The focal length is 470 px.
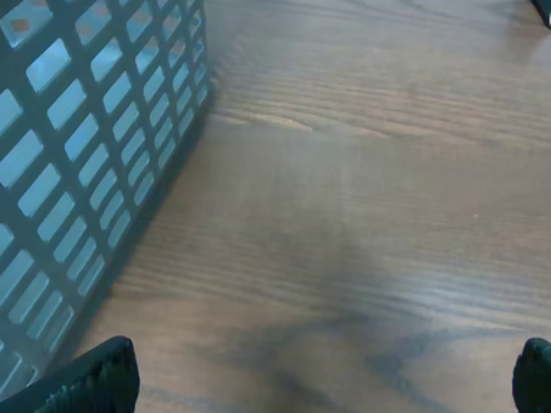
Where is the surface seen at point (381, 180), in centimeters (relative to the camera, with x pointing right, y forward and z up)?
(9.3, 39.9, 2.3)

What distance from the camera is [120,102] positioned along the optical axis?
0.280 metres

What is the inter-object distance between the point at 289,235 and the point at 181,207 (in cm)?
9.3

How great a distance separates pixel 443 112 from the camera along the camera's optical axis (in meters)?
0.442

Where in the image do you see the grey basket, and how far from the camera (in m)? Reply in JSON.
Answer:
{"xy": [3, 154], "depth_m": 0.204}

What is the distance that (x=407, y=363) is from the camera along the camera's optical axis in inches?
12.22

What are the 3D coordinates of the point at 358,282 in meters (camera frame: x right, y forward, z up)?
(0.063, 0.345, -0.057)

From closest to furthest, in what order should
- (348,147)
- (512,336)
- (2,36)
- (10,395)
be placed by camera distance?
(2,36), (10,395), (512,336), (348,147)

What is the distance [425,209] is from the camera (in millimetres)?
379

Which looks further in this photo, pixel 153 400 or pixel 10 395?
pixel 153 400

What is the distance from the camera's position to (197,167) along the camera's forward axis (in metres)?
0.417

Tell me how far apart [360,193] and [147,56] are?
19.7 centimetres

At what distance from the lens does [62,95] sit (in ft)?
0.752

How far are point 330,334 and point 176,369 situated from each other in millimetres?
105

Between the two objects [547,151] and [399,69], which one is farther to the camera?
[399,69]

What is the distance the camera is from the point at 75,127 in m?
0.245

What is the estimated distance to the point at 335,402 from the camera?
0.983 feet

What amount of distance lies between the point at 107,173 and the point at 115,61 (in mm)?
66
